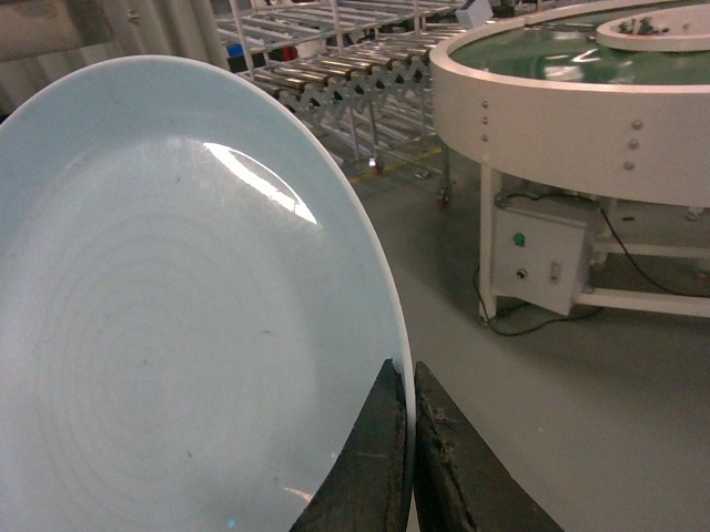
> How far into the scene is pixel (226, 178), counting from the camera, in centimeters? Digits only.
12.6
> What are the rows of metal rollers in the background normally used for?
Moving boxes or goods along.
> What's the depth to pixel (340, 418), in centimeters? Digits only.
10.4
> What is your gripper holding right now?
A white plate.
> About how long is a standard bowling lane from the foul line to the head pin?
It is 60 feet, or about 18.3 metres.
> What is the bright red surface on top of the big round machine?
It's green, not red.
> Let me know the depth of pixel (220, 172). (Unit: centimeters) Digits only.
12.7
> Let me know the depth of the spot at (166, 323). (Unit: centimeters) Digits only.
13.4
